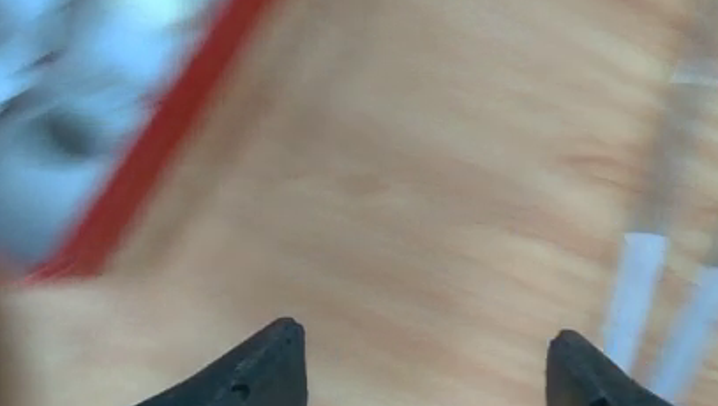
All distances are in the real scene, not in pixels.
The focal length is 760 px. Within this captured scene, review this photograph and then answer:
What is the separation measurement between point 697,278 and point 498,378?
112 mm

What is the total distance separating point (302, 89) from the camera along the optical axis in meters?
0.36

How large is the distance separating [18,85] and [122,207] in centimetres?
8.4

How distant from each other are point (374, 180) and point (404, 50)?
0.210 ft

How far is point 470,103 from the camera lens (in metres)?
0.36

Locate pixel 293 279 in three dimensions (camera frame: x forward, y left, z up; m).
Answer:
(0.354, 0.029, -0.036)

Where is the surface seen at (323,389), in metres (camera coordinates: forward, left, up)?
(0.350, 0.016, -0.086)

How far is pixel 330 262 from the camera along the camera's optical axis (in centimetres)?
35.5

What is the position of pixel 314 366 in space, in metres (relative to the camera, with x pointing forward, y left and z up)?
(0.351, 0.020, -0.076)

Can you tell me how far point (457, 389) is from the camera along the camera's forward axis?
1.150ft

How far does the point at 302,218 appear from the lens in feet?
1.17

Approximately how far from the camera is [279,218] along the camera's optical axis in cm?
35.7

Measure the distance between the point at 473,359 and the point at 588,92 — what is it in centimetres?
14.1

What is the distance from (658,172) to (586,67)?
0.06 metres

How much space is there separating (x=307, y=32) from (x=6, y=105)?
13.6cm

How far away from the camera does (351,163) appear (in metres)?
0.36

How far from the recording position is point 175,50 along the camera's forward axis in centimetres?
36.0

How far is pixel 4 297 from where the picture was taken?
13.92 inches
